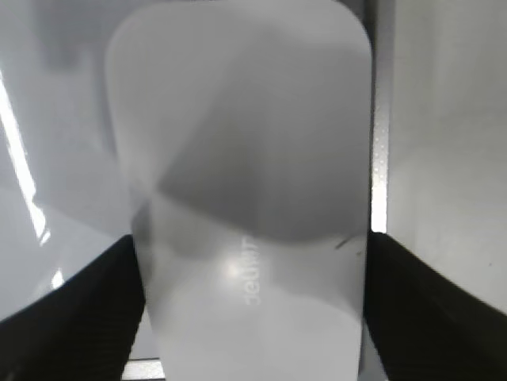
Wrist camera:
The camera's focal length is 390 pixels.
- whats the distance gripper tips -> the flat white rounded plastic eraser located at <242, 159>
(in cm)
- Close to 4.1 cm.
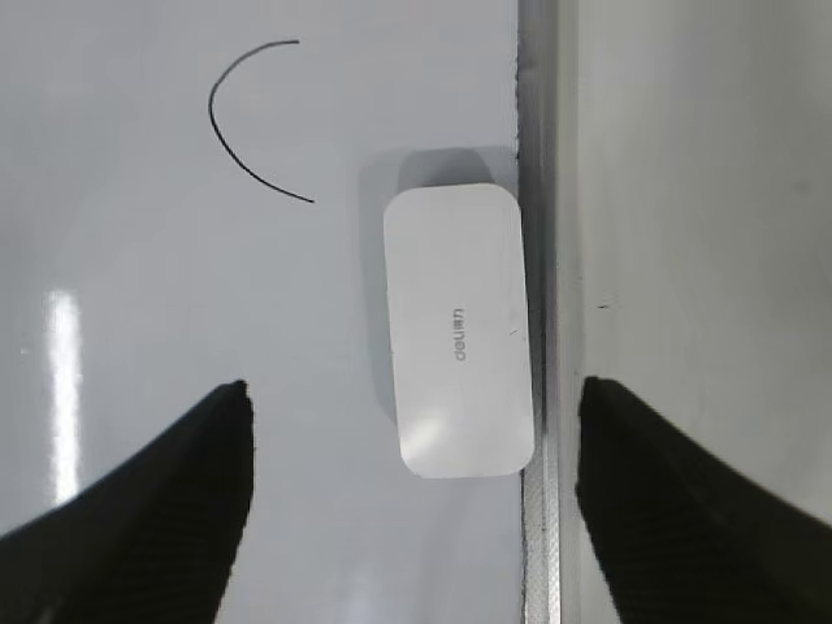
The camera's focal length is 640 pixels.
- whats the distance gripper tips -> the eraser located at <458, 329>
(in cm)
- Close to 15.0 cm.
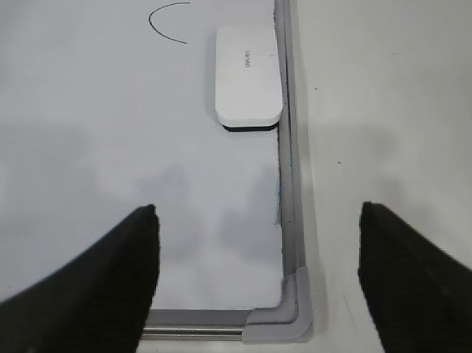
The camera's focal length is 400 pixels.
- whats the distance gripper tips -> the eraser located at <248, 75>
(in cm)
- Close to 25.9 cm.
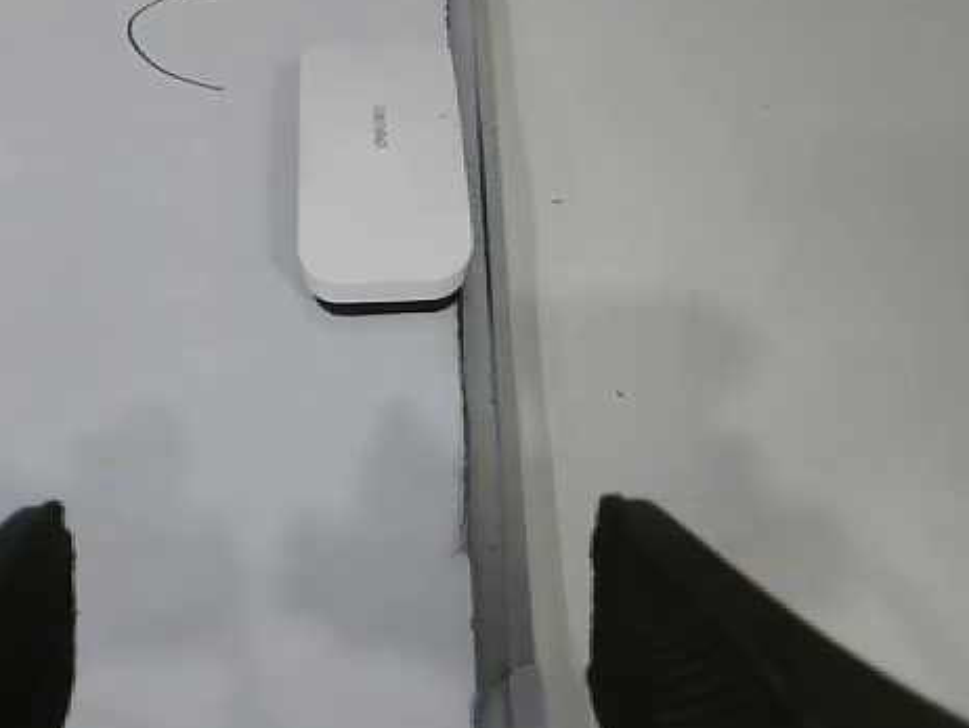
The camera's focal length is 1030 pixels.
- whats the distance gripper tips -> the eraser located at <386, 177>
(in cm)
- Close to 25.7 cm.
